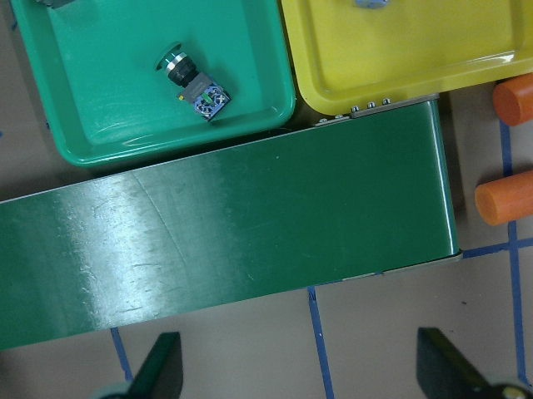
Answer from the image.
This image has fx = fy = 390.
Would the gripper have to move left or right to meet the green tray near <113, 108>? Left
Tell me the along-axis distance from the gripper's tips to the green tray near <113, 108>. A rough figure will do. 11 in
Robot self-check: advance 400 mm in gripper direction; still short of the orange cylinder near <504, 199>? No
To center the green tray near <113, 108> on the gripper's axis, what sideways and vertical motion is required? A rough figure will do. Left by 7 in; up by 5 in
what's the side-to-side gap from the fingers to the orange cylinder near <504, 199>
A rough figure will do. Right by 9 in
